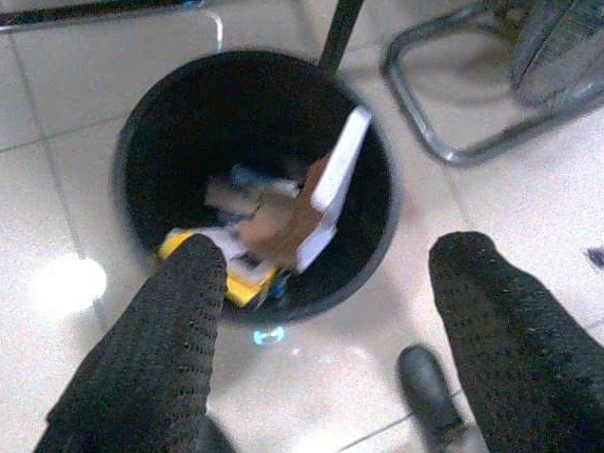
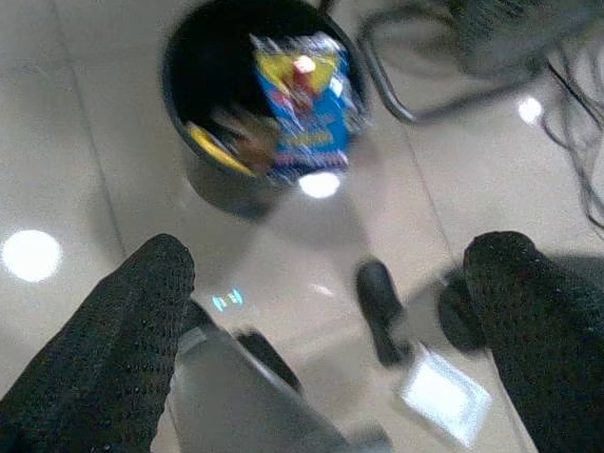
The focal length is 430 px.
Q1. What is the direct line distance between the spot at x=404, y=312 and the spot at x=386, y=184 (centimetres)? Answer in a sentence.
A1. They're about 27.9 centimetres apart.

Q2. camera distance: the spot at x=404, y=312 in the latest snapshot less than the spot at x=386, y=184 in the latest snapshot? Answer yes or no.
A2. Yes.

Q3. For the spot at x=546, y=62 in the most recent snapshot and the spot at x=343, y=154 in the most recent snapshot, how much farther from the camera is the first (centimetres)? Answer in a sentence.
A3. The spot at x=546, y=62 in the most recent snapshot is farther by 46.9 centimetres.

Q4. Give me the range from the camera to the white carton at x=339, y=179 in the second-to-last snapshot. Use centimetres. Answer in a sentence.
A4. I'd say 36.5 centimetres.

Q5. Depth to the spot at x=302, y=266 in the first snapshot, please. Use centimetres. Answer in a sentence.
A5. The spot at x=302, y=266 in the first snapshot sits about 40.1 centimetres away.

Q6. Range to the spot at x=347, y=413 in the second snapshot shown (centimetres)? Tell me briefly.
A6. Looks like 69.2 centimetres.

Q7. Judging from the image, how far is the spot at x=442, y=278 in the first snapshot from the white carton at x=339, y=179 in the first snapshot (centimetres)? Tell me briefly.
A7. Roughly 27.2 centimetres.

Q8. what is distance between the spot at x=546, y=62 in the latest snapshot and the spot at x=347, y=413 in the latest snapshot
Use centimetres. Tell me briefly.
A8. About 85.8 centimetres.

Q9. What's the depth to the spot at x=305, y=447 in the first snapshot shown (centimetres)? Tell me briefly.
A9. 57.1 centimetres from the camera.

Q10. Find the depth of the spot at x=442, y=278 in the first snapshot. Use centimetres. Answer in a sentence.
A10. Its depth is about 9.9 centimetres.

